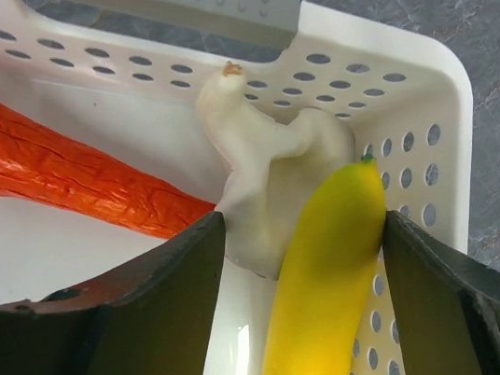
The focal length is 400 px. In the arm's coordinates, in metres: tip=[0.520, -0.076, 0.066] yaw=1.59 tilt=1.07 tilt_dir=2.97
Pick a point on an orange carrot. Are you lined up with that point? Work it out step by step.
Orange carrot: pixel (35, 158)
Where the gripper would land if lowered straight down: (303, 218)
Error right in the picture ~ -0.093 m
Error up in the picture ~ 0.021 m
Picture right, in the arm's axes = (cos(yaw), sin(yaw)) = (cos(1.59), sin(1.59)) = (-0.019, 1.000)
Picture up, in the arm's axes = (-sin(yaw), cos(yaw)) = (-1.000, -0.019)
Move = error right * picture right + error up * picture up = -0.093 * (-0.019, 1.000) + 0.021 * (-1.000, -0.019) = (-0.019, -0.093) m
New position = tip + move = (0.520, -0.076) + (-0.019, -0.093) = (0.501, -0.169) m
Distance to move = sqrt((-0.019)**2 + (-0.093)**2) = 0.095 m
Lined up (within 0.02 m)? 0.095 >= 0.02, so no
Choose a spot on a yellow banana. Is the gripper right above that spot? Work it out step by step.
Yellow banana: pixel (325, 264)
Where the gripper would land if lowered straight down: (303, 218)
Error right in the picture ~ 0.005 m
Error up in the picture ~ -0.016 m
Picture right, in the arm's axes = (cos(yaw), sin(yaw)) = (cos(1.59), sin(1.59)) = (-0.019, 1.000)
Picture up, in the arm's axes = (-sin(yaw), cos(yaw)) = (-1.000, -0.019)
Move = error right * picture right + error up * picture up = 0.005 * (-0.019, 1.000) + (-0.016) * (-1.000, -0.019) = (0.016, 0.005) m
New position = tip + move = (0.520, -0.076) + (0.016, 0.005) = (0.536, -0.071) m
Distance to move = sqrt(0.016**2 + 0.005**2) = 0.017 m
Lined up (within 0.02 m)? 0.017 < 0.02, so yes
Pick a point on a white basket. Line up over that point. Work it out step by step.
White basket: pixel (381, 50)
Where the gripper would land if lowered straight down: (303, 218)
Error right in the picture ~ 0.015 m
Error up in the picture ~ 0.053 m
Picture right, in the arm's axes = (cos(yaw), sin(yaw)) = (cos(1.59), sin(1.59)) = (-0.019, 1.000)
Picture up, in the arm's axes = (-sin(yaw), cos(yaw)) = (-1.000, -0.019)
Move = error right * picture right + error up * picture up = 0.015 * (-0.019, 1.000) + 0.053 * (-1.000, -0.019) = (-0.053, 0.014) m
New position = tip + move = (0.520, -0.076) + (-0.053, 0.014) = (0.467, -0.062) m
Distance to move = sqrt((-0.053)**2 + 0.014**2) = 0.055 m
Lined up before the move (within 0.02 m)? 0.055 >= 0.02, so no
